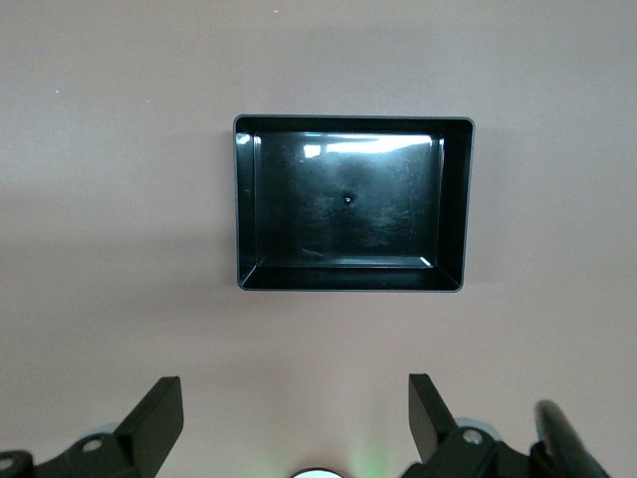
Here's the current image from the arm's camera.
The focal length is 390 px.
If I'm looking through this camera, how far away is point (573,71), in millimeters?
590 millimeters.

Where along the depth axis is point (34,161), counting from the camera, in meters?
0.621 meters.

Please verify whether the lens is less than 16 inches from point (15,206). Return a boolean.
False

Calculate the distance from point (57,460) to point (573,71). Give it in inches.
29.3 inches.

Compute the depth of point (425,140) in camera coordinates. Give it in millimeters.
612 millimeters.

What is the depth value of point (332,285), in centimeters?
57.2 centimeters.

